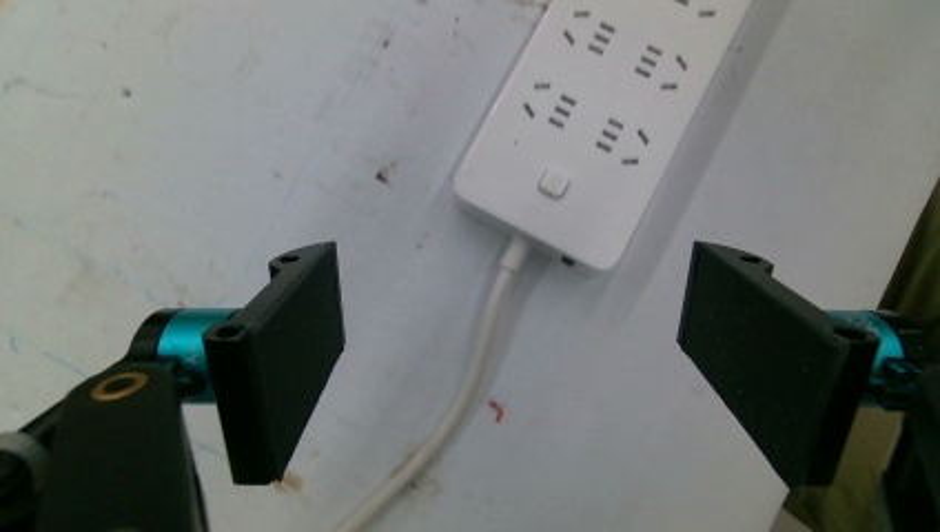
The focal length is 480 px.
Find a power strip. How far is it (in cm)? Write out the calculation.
Position in the image: (568, 154)
Edges: (520, 57), (676, 141)
Apparent span = sqrt((676 - 520)^2 + (141 - 57)^2) = 177 px
Real span ≈ 8.5 cm
Depth = focal length * real span / apparent span = 480 * 8.5 / 177 = 23.1 cm
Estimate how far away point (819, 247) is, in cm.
24.8
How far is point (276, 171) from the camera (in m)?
0.262
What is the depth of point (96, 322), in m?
0.257
